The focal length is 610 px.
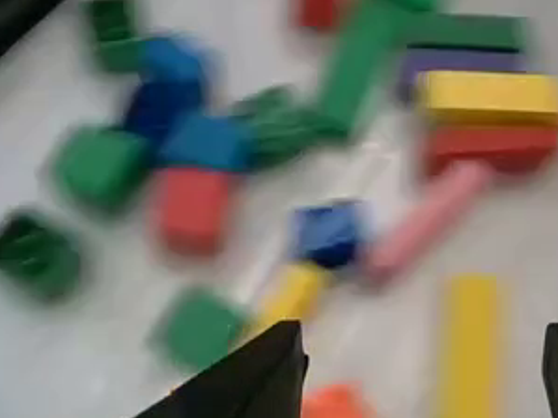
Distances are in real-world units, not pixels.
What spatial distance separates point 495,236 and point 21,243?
8.95 inches

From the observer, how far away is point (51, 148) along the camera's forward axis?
323 mm

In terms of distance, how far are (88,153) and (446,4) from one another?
0.234m

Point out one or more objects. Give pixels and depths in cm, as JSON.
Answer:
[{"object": "long yellow block", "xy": [469, 355], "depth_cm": 26.4}]

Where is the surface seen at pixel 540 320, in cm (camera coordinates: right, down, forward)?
(13.2, 5.6, 28.9)

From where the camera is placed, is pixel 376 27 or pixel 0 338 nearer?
pixel 0 338

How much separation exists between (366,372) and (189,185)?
0.390ft

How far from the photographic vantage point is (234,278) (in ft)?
0.966

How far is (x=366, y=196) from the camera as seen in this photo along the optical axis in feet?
1.037

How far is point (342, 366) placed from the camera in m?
0.277

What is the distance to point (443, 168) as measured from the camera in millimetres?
309

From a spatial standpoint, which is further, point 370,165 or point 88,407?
point 370,165

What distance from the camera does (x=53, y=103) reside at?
1.098 feet

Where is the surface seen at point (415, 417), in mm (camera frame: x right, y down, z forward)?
(63, 96, 268)

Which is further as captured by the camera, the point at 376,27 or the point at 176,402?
the point at 376,27

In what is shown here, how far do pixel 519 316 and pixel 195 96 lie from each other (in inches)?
7.68

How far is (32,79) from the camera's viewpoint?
0.341 metres

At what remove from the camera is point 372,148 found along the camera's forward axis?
329mm
